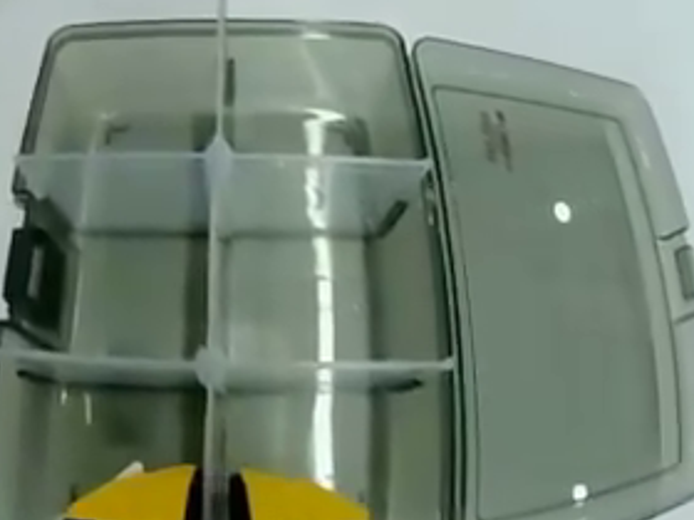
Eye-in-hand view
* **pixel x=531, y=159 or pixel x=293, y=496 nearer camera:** Pixel x=293, y=496.
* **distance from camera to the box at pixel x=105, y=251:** 6.4 in.
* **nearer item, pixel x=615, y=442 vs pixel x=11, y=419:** Pixel x=11, y=419.
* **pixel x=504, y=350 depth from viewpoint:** 6.0 in.
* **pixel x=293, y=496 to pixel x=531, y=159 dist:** 5.4 in.
